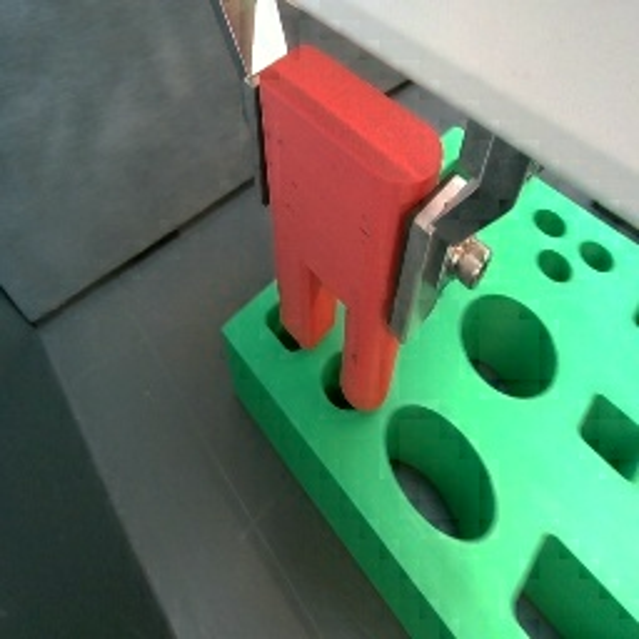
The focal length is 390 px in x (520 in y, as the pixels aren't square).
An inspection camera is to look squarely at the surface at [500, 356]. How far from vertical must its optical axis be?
Approximately 85 degrees.

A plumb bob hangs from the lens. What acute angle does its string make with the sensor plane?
Approximately 51 degrees.

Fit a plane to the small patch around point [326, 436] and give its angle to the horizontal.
Approximately 0 degrees.

